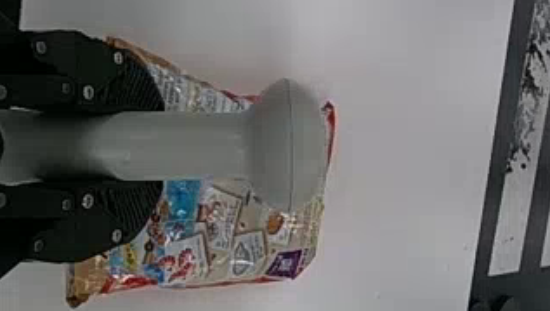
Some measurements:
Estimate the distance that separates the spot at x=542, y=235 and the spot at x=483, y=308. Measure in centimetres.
A string stretched from the spot at x=542, y=235 to the spot at x=483, y=308 would measure 85.9 cm.
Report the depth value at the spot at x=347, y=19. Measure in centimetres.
By my estimate, the spot at x=347, y=19 is 38.1 cm from the camera.
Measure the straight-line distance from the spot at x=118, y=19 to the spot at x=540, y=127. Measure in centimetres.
distance from the spot at x=118, y=19 to the spot at x=540, y=127 is roughly 275.7 cm
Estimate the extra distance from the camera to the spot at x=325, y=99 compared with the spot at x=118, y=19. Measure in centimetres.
The depth of the spot at x=325, y=99 minus the depth of the spot at x=118, y=19 comes out to 11.1 cm.
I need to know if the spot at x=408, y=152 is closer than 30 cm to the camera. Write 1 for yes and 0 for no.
0
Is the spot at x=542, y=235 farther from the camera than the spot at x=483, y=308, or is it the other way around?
Of the pair the spot at x=542, y=235 and the spot at x=483, y=308, the one farther out is the spot at x=542, y=235.
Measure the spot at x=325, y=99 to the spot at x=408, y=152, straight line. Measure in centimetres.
The vector from the spot at x=325, y=99 to the spot at x=408, y=152 has a length of 14.8 cm.
